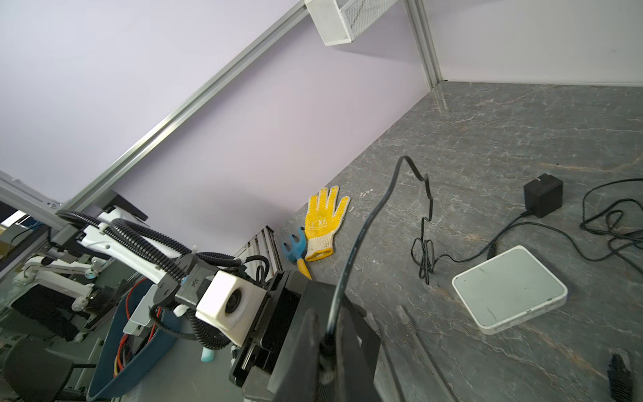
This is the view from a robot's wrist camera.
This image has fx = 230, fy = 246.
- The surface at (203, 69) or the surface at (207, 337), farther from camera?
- The surface at (203, 69).
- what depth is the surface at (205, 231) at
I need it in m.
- 0.685 m.
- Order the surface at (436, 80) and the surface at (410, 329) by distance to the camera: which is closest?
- The surface at (410, 329).
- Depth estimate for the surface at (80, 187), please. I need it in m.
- 0.531 m.
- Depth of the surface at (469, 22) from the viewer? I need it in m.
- 0.557 m.
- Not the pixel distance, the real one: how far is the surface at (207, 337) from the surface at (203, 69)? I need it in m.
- 0.535 m.
